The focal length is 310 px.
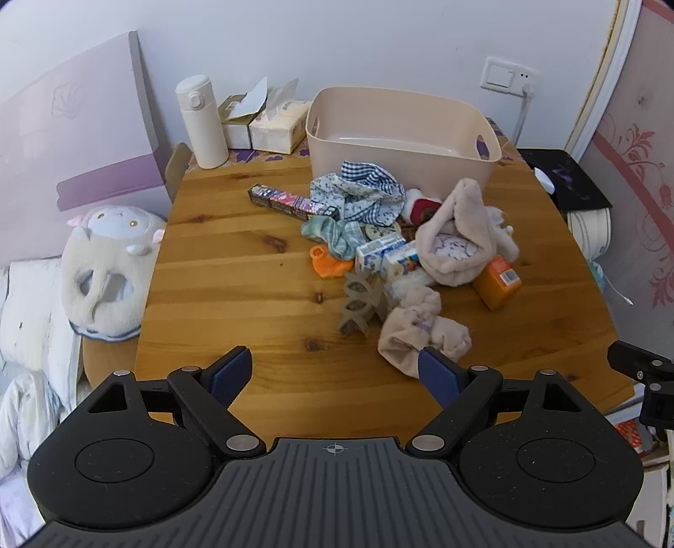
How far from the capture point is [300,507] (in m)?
0.044

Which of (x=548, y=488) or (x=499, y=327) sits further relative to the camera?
(x=499, y=327)

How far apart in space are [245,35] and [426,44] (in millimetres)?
478

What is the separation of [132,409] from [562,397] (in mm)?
126

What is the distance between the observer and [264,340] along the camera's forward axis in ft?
1.326

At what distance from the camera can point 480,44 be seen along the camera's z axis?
1.650ft

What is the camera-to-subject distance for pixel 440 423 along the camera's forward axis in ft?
0.225

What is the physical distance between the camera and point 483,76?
1.856 feet

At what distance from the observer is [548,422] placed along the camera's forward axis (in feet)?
0.199

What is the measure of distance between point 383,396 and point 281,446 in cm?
32.8

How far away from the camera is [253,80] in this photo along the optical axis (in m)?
0.735

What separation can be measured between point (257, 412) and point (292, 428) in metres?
0.048

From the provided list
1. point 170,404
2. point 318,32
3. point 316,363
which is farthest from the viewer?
point 318,32

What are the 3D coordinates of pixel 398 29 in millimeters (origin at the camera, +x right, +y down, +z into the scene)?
(143, -615, 551)

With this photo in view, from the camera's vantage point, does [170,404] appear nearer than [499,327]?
Yes

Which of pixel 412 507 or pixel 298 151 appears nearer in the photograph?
pixel 412 507

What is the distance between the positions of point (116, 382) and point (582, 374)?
561 mm

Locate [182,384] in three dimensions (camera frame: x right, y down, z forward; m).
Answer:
(-0.049, 0.031, 0.085)

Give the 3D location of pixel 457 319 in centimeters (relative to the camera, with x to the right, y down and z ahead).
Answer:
(17.4, 5.1, 43.4)

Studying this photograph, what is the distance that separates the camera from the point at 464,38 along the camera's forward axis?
1.663 feet

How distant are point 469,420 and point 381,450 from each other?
0.026 m

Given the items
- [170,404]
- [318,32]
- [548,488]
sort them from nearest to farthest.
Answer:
[548,488], [170,404], [318,32]

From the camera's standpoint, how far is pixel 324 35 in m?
0.621
